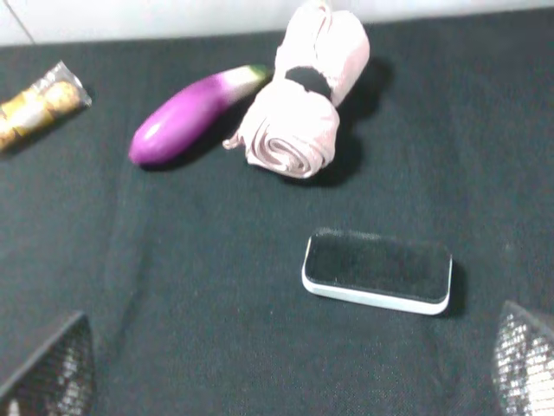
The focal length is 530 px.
Determine whether the surface at (378, 277) or the surface at (350, 181) is closer to the camera. The surface at (378, 277).
Tell me the distance from the viewpoint to the surface at (122, 261). Round it. 52 cm.
Estimate the real-world distance between the surface at (378, 277) and the surface at (350, 181). Round it. 12 cm.
